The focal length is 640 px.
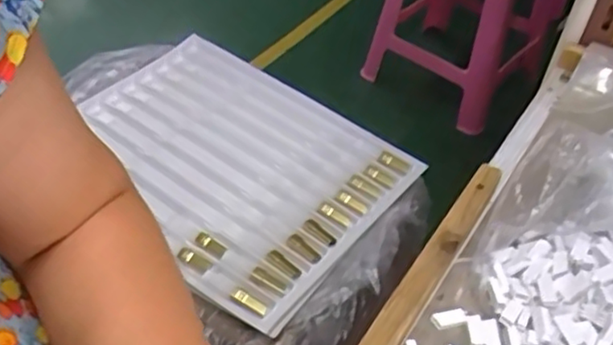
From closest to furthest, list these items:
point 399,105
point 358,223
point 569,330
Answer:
point 569,330 → point 358,223 → point 399,105

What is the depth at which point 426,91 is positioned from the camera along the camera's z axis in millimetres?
1702

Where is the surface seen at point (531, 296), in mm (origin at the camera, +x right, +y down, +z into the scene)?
(156, 86, 447)

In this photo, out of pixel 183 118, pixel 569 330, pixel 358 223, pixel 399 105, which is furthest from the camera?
pixel 399 105

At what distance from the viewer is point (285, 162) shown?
0.82 metres

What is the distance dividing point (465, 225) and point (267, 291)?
247mm

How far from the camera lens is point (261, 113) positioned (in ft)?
2.89

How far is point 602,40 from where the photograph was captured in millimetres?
684

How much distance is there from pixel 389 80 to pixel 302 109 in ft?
3.17

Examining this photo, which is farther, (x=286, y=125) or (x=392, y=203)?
(x=286, y=125)

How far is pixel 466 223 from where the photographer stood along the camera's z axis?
492 mm

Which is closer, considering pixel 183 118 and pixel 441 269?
pixel 441 269

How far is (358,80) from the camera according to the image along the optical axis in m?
2.02

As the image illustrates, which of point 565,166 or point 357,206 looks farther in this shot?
point 357,206

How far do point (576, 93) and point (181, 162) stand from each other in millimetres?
451

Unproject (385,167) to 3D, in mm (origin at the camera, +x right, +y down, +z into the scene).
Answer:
(100, -6, 810)

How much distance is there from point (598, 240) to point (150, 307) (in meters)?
0.32

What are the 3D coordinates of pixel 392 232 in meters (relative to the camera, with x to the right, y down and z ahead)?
(0.099, 0.069, 0.740)

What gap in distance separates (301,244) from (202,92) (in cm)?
30.1

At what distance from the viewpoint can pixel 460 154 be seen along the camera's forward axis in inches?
65.72

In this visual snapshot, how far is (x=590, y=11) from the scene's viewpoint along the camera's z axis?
0.68m

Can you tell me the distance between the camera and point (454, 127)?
164.6 cm

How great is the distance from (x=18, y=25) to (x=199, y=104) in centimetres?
61.3
